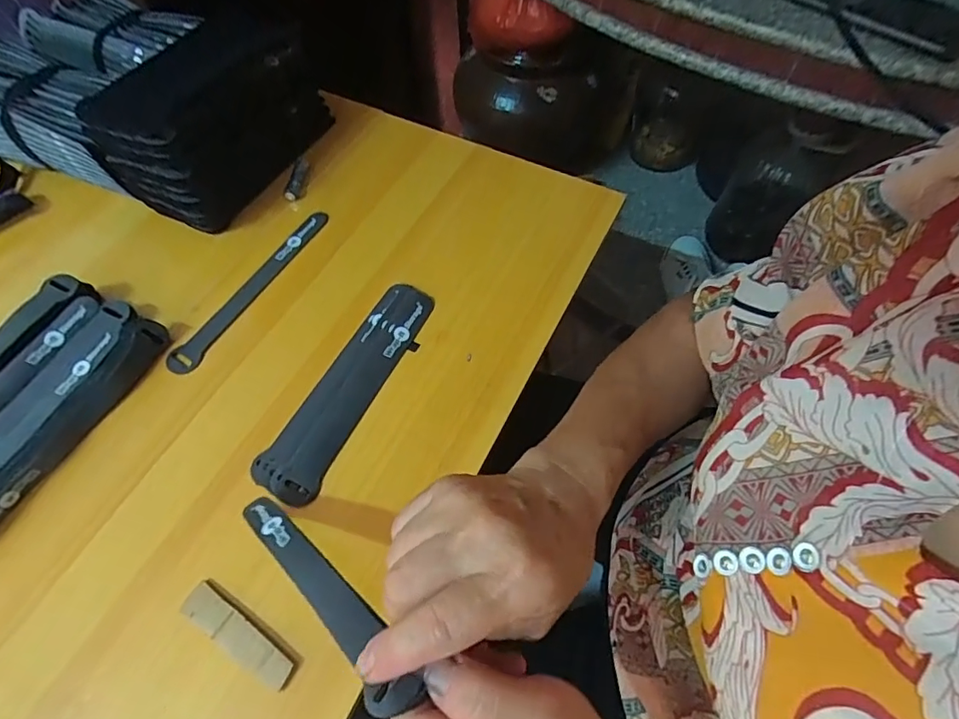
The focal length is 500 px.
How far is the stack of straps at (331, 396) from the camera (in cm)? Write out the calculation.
Edges: (428, 295), (272, 495)
True span ≈ 20.3 cm
Apparent span = √((428 - 272)² + (495 - 295)²) = 254 px
Distance = focal length · true span / apparent span = 500 · 20.3 / 254 = 40.0 cm
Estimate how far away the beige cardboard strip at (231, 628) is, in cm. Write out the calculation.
Edges: (190, 592), (288, 681)
True span ≈ 8.4 cm
Apparent span = √((288 - 190)² + (681 - 592)²) = 132 px
Distance = focal length · true span / apparent span = 500 · 8.4 / 132 = 31.8 cm
